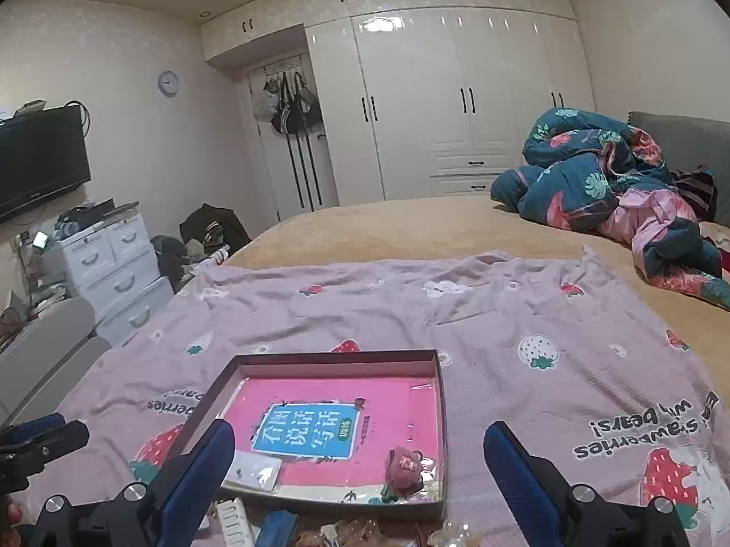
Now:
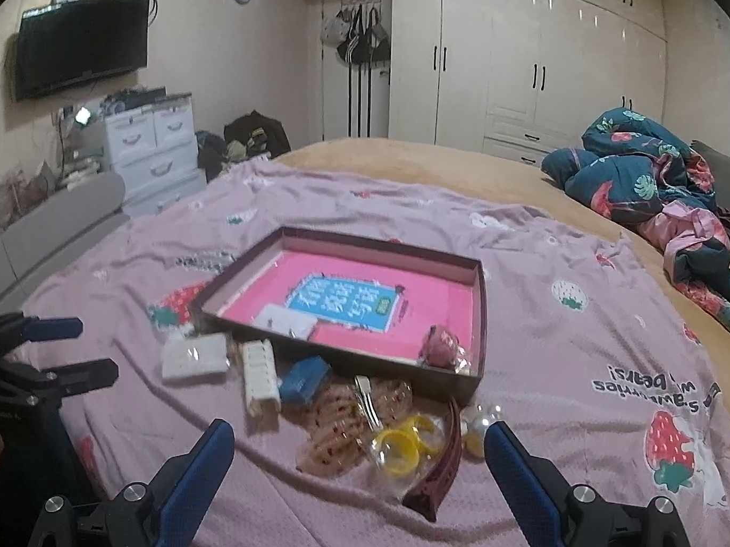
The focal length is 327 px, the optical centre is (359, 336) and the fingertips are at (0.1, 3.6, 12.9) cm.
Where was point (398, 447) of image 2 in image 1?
out of view
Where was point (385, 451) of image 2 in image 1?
out of view
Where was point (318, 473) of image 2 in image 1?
out of view
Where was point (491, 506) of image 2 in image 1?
out of view
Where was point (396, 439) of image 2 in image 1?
out of view
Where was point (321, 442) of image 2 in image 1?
out of view
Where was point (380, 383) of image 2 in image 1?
[347, 524]
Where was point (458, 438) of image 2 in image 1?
out of view
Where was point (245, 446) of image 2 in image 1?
out of view
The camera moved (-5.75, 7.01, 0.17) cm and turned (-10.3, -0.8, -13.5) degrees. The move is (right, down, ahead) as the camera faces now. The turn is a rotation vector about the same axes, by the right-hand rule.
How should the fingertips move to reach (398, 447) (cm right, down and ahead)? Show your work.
Same point in image 1: out of view, so can't triangulate
Depth ≈ 22.2 cm
Right of the camera ≈ 2.8 cm
Down from the camera ≈ 7.9 cm
Offset = (right, down, depth) - fingertips = (2.8, 7.9, 22.2) - (0.1, 3.6, 12.9) = (2.7, 4.3, 9.3) cm
Between the fingers? no
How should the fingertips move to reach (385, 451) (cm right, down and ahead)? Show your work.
Same point in image 1: out of view, so can't triangulate
Depth ≈ 21.5 cm
Right of the camera ≈ 1.8 cm
Down from the camera ≈ 8.0 cm
Offset = (right, down, depth) - fingertips = (1.8, 8.0, 21.5) - (0.1, 3.6, 12.9) = (1.7, 4.4, 8.6) cm
Between the fingers? no
